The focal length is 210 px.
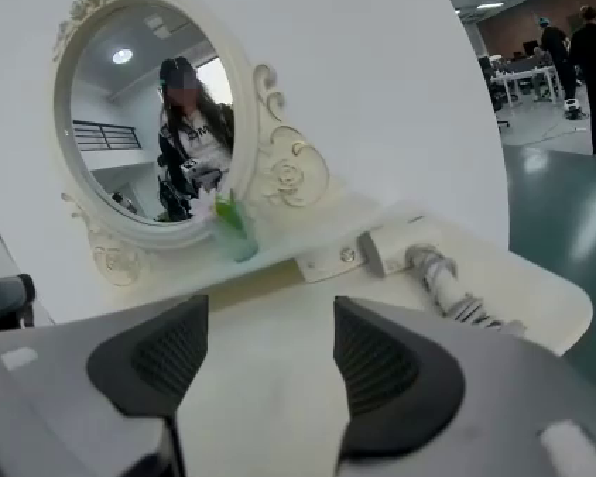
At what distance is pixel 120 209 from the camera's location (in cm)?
41.7

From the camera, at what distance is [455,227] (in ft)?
1.274

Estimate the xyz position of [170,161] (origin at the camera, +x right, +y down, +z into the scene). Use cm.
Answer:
(-28.8, -16.6, 40.5)

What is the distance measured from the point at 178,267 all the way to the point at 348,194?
16.72 inches

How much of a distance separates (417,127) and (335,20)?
0.977ft

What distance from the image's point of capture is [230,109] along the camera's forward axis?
36.2 centimetres

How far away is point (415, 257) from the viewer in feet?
0.956

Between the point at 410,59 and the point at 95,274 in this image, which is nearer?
the point at 410,59

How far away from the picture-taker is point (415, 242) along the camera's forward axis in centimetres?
29.6

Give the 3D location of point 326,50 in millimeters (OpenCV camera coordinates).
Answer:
(69, -366, 320)

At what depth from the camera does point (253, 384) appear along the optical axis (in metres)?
0.275

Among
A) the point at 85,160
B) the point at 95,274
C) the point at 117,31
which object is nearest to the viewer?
the point at 117,31

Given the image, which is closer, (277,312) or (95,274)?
(277,312)

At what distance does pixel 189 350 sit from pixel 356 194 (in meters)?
0.428

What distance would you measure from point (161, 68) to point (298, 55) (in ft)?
1.007

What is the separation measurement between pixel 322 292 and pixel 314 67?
42.6 cm

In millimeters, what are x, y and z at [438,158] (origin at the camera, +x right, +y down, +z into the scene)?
(352, -180, 459)

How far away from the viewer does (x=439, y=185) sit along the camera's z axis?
0.486 m

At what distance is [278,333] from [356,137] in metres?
0.394

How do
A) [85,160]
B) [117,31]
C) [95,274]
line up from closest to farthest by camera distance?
[117,31], [85,160], [95,274]

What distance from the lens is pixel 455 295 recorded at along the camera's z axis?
0.216 metres

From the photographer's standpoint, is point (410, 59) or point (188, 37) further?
point (410, 59)

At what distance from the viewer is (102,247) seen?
1.394 feet
